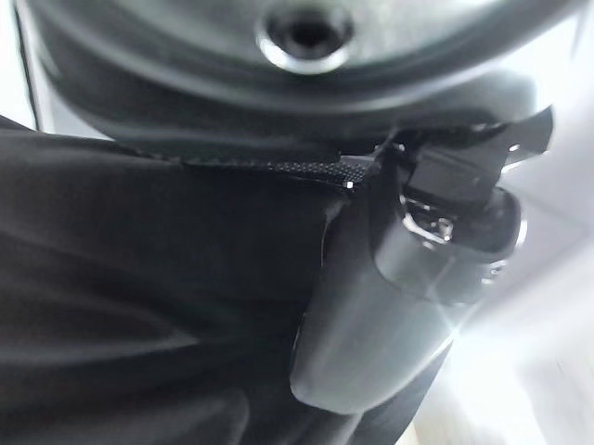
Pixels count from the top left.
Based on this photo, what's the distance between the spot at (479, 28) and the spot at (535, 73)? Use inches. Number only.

0.5

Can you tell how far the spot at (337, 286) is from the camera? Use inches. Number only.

3.4

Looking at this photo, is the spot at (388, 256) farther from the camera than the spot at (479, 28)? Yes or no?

Yes

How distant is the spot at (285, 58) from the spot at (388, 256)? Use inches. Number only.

1.9

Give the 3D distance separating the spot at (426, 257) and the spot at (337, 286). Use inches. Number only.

1.2

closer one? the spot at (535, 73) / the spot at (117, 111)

spot at (535, 73)

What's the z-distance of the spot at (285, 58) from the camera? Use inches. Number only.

2.2

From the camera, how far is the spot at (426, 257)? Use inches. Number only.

2.6

